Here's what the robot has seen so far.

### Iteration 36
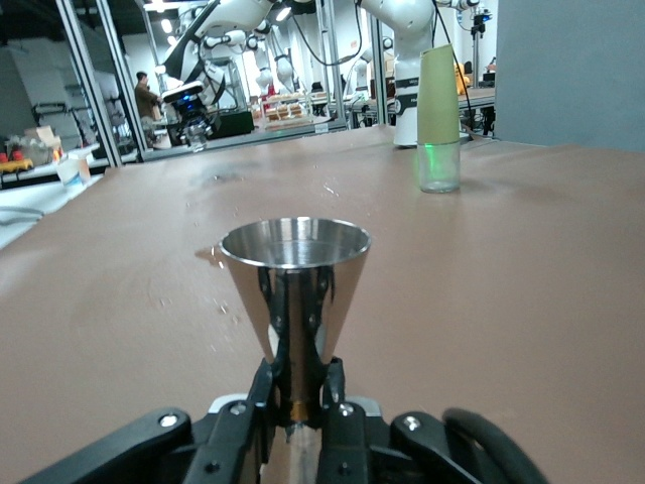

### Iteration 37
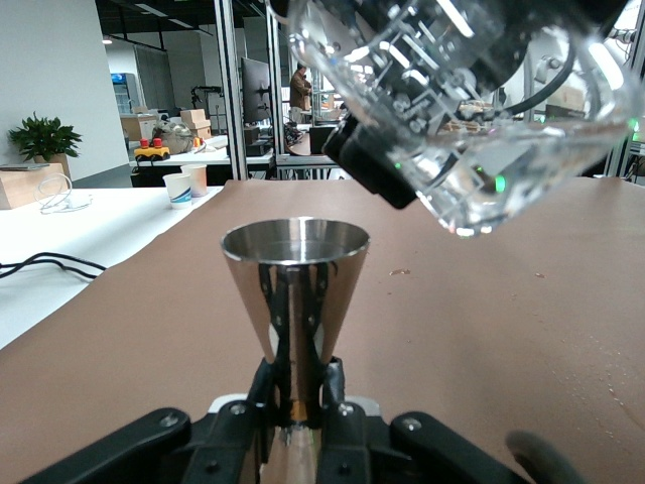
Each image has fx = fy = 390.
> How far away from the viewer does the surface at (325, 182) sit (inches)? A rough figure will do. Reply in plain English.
The z-distance from the camera to the surface at (325, 182) is 49 in.
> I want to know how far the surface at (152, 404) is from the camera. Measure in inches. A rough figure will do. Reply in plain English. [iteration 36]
The z-distance from the camera to the surface at (152, 404) is 11 in.
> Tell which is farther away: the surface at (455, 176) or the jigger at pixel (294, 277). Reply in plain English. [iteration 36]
Seen from the camera, of the surface at (455, 176) and the jigger at pixel (294, 277) the further one is the surface at (455, 176).
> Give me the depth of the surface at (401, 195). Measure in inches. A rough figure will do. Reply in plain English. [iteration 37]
The camera is separated from the surface at (401, 195) by 8 in.
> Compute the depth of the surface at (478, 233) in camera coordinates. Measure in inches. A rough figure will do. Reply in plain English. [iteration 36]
The distance between the lens and the surface at (478, 233) is 20 in.
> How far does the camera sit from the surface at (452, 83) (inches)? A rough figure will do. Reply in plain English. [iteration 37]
The distance between the camera and the surface at (452, 83) comes out to 7 in.
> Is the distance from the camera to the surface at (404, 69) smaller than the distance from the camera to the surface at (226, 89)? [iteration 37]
yes
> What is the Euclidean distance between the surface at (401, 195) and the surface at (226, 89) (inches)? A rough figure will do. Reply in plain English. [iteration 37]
In the real scene, the surface at (401, 195) and the surface at (226, 89) are separated by 43 in, point to point.
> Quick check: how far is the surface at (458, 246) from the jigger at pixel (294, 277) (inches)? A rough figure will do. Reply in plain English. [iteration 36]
The jigger at pixel (294, 277) lies at a distance from the surface at (458, 246) of about 16 in.
